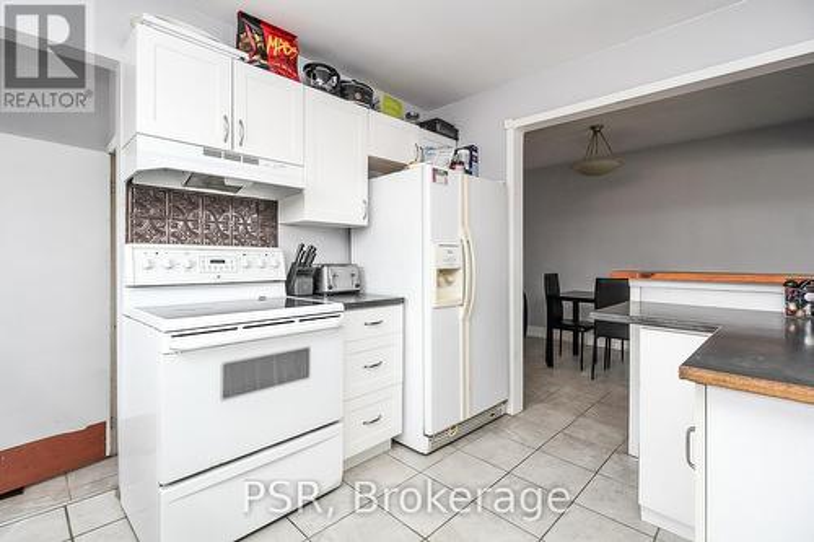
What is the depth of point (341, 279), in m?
2.40
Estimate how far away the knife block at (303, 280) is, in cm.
231.1
